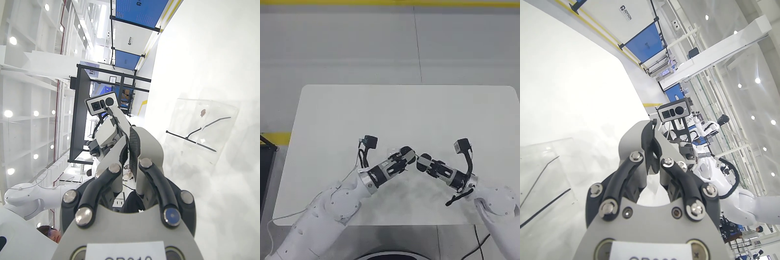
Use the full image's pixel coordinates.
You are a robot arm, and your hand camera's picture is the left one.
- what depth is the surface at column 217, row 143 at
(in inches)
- 7.2 inches
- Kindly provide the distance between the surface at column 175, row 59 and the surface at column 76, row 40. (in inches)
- 153.6 inches
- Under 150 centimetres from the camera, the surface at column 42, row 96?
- no
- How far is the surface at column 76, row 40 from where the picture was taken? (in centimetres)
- 315.4 centimetres
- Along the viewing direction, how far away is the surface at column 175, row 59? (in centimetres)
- 35.2 centimetres
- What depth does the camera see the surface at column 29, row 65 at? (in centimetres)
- 222.0 centimetres
